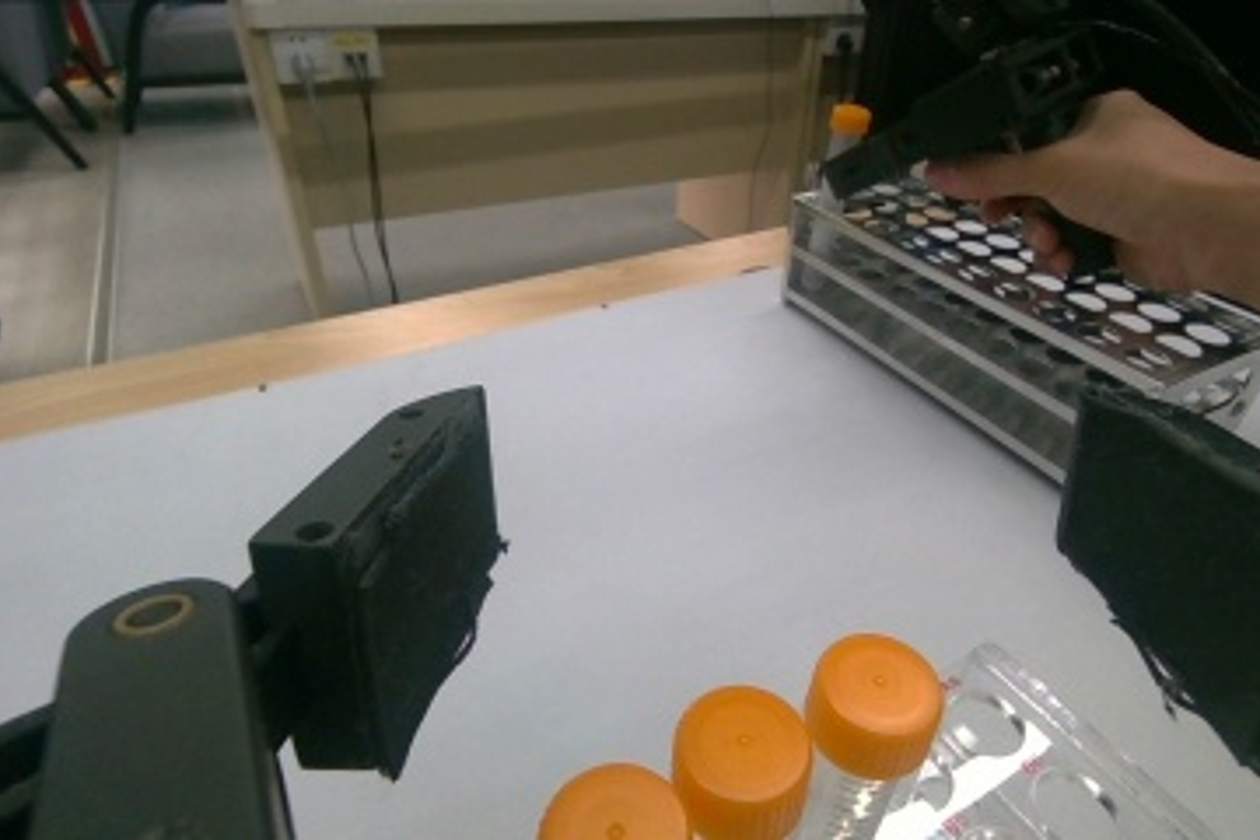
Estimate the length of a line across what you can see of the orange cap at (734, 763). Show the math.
True size ~ 2.0 cm
Opposite edges: (673, 763), (810, 763)
Size in the image = 810 - 673 = 137 px
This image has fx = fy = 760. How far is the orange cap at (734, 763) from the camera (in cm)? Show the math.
Depth = focal length * true size / size in the image = 760 * 2.0 / 137 = 11.1 cm
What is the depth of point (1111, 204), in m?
0.31
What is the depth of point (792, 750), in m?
0.11
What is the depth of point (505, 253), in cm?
225.8
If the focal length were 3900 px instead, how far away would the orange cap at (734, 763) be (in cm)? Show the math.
Depth = focal length * true size / size in the image = 3900 * 2.0 / 137 = 56.9 cm
